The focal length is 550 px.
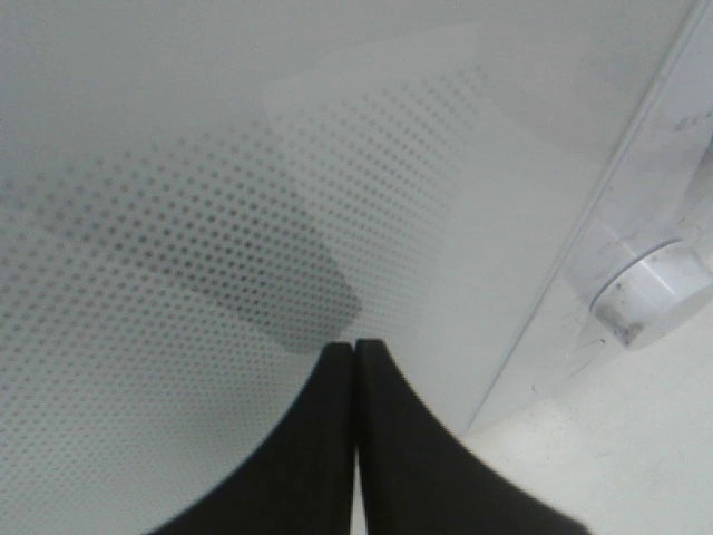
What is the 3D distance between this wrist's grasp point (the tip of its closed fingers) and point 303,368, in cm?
2.2

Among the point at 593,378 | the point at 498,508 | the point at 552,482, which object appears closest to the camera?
the point at 498,508

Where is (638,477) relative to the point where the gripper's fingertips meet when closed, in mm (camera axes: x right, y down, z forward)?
(134, 79, 141)

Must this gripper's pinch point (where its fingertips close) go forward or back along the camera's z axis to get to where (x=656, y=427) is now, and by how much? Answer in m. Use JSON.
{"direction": "forward", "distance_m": 0.157}

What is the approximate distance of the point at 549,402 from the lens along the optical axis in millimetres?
284

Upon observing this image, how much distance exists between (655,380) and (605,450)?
0.052 metres

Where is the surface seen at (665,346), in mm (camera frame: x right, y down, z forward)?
(172, 57, 307)

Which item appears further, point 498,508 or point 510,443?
point 510,443

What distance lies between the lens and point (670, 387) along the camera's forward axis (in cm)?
29.2

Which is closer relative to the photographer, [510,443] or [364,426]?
[364,426]

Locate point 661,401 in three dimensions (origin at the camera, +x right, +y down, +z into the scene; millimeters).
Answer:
(158, 82, 287)

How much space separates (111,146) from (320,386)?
0.051 meters

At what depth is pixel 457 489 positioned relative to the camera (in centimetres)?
6.6

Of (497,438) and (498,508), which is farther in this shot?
(497,438)

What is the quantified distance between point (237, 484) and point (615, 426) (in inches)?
10.35

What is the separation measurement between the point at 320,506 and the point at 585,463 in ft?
0.810

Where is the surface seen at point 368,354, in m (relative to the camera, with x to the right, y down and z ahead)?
(0.003, 0.022, 0.107)

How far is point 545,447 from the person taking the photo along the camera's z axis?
272 millimetres

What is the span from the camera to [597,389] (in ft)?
0.956

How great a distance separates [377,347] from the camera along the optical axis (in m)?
0.111

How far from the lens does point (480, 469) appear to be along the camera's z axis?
71 millimetres

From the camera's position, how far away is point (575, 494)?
10.14 inches

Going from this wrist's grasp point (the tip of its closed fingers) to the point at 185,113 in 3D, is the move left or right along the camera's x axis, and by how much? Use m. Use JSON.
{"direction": "left", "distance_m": 0.025}

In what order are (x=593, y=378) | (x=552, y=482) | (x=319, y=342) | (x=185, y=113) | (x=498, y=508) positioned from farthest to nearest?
(x=593, y=378), (x=552, y=482), (x=319, y=342), (x=185, y=113), (x=498, y=508)

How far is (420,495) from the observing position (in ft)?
0.212
